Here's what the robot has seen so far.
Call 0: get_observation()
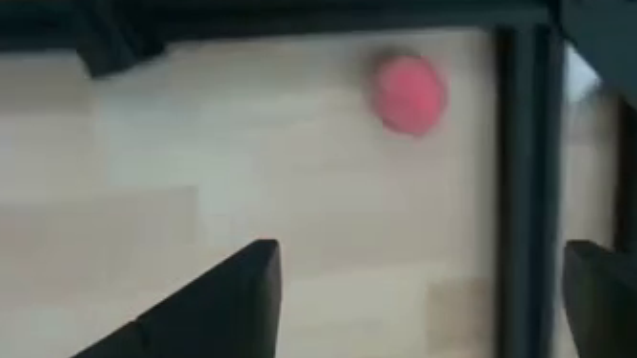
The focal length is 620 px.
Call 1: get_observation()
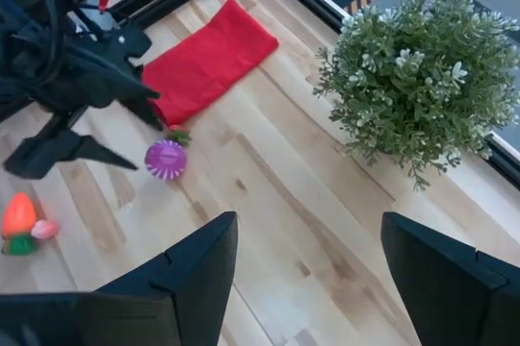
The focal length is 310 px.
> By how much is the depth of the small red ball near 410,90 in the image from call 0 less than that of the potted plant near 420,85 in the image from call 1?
4.9 centimeters
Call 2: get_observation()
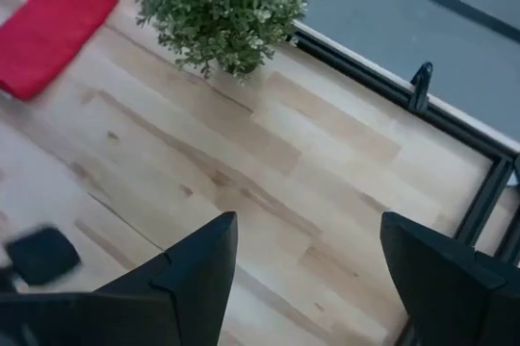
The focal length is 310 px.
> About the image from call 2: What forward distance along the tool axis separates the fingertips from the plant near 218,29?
about 27.3 centimeters
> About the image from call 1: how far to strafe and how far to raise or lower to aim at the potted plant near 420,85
right by 10.3 centimeters; up by 3.3 centimeters
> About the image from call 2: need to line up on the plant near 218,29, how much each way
left by 8.6 centimeters; up by 8.3 centimeters
